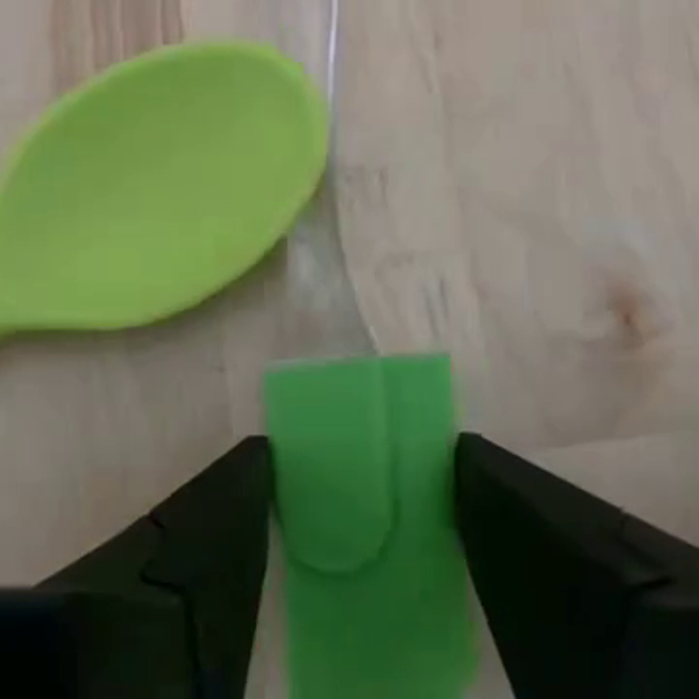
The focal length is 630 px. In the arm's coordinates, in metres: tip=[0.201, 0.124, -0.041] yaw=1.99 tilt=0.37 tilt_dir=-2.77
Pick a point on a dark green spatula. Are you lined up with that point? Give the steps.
Dark green spatula: pixel (366, 420)
Spot straight below the gripper: (360, 460)
Error right in the image ≈ 0.000 m
Error up in the image ≈ 0.008 m
Image right, in the arm's axes = (cos(yaw), sin(yaw)) = (cos(1.99), sin(1.99)) = (-0.407, 0.913)
Image up, in the arm's axes = (-sin(yaw), cos(yaw)) = (-0.913, -0.407)
Move = error right · image right + error up · image up = 0.000 · (-0.407, 0.913) + 0.008 · (-0.913, -0.407) = (-0.007, -0.003) m
New position = tip + move = (0.201, 0.124) + (-0.007, -0.003) = (0.194, 0.121) m
Distance to move = √((-0.007)² + (-0.003)²) = 0.008 m
Lined up (within 0.02 m)? 0.008 < 0.02, so yes
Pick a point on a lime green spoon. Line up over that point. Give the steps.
Lime green spoon: pixel (140, 185)
Spot straight below the gripper: (360, 460)
Error right in the image ≈ -0.038 m
Error up in the image ≈ 0.048 m
Image right, in the arm's axes = (cos(yaw), sin(yaw)) = (cos(1.99), sin(1.99)) = (-0.407, 0.913)
Image up, in the arm's axes = (-sin(yaw), cos(yaw)) = (-0.913, -0.407)
Move = error right · image right + error up · image up = -0.038 · (-0.407, 0.913) + 0.048 · (-0.913, -0.407) = (-0.028, -0.054) m
New position = tip + move = (0.201, 0.124) + (-0.028, -0.054) = (0.173, 0.070) m
Distance to move = √((-0.028)² + (-0.054)²) = 0.061 m
Lined up already (within 0.02 m)? 0.061 ≥ 0.02, so no
